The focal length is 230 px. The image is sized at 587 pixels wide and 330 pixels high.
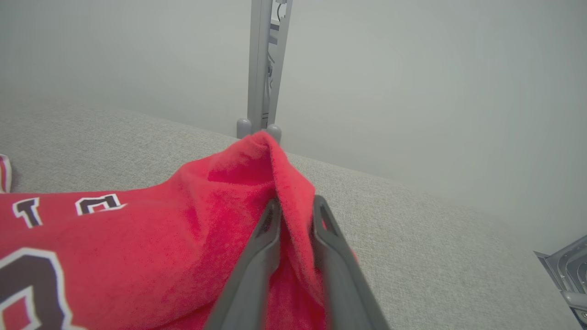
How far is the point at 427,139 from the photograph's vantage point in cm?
49.0

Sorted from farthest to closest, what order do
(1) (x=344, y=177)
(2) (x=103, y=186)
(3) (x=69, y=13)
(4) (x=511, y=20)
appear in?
(3) (x=69, y=13), (4) (x=511, y=20), (1) (x=344, y=177), (2) (x=103, y=186)

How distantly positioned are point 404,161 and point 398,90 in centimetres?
17.4

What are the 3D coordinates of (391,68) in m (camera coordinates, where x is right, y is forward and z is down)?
(0.185, 0.423, -0.215)

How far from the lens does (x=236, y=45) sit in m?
0.455

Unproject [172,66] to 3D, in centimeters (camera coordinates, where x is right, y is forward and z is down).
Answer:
(-27.9, 51.9, -26.9)

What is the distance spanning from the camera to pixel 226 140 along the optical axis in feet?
0.909

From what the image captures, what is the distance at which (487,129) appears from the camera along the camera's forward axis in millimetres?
440

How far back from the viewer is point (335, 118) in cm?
51.0

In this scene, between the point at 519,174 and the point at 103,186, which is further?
the point at 519,174

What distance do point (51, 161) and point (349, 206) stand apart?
0.921ft

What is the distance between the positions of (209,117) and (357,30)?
0.392 meters

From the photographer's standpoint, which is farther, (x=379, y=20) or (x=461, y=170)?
(x=461, y=170)

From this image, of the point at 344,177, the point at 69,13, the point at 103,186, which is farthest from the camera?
the point at 69,13

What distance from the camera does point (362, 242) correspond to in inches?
7.63

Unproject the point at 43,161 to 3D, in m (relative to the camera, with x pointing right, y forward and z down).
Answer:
(-0.226, 0.197, -0.019)

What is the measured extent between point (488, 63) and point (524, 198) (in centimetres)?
34.6

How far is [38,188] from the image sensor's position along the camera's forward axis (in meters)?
0.174

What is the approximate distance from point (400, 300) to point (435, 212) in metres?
0.124

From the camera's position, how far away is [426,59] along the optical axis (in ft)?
1.303

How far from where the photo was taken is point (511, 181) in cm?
49.2

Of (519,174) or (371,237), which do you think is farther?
(519,174)

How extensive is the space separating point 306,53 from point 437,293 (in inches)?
17.25
